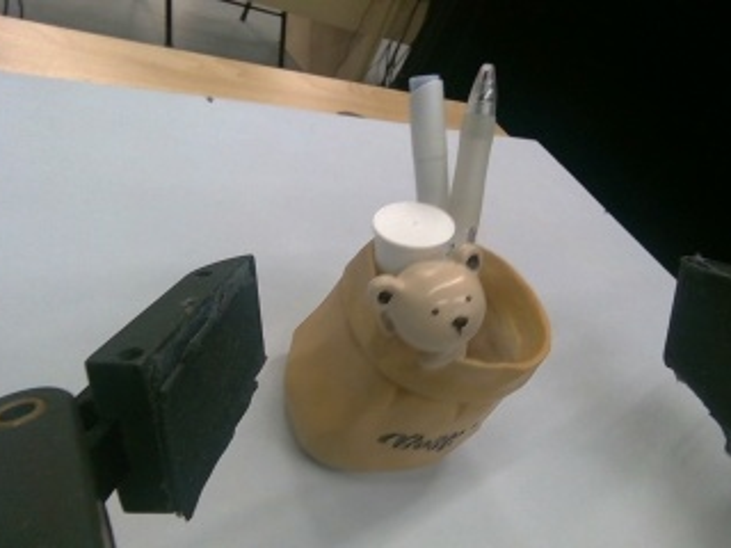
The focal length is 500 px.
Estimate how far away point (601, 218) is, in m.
0.525
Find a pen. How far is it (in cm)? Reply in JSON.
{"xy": [483, 101], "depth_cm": 16.4}
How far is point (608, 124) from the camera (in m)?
1.170
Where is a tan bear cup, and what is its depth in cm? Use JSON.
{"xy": [421, 341], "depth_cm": 13.7}
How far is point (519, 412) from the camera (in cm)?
26.2
